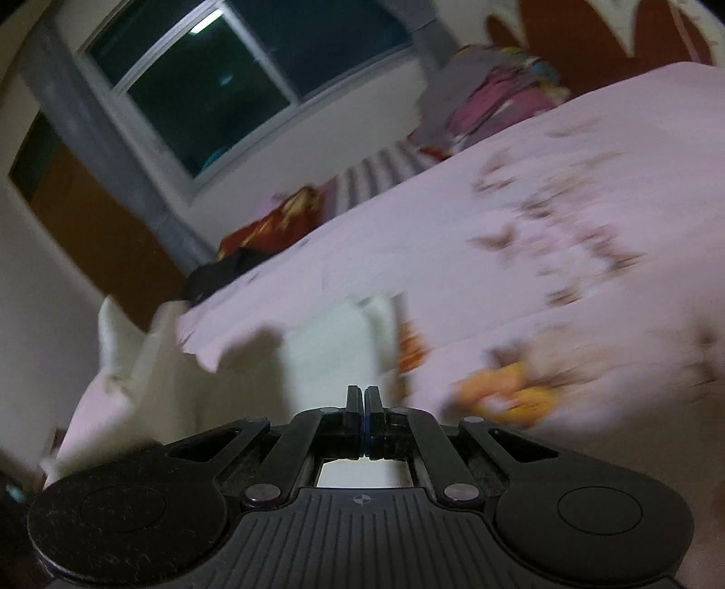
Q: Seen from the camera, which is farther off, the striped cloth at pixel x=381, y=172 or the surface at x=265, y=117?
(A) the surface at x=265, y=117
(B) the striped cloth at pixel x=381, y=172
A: A
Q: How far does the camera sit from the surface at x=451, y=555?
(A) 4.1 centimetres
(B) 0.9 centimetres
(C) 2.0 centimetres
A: A
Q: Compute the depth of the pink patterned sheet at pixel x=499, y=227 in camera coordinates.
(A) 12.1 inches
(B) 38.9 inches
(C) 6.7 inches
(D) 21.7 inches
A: A
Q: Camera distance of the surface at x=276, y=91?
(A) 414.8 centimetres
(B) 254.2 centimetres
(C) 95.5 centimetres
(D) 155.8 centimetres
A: D
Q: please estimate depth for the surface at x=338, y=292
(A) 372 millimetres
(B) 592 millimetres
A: A
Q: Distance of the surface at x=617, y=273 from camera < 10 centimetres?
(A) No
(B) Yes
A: A
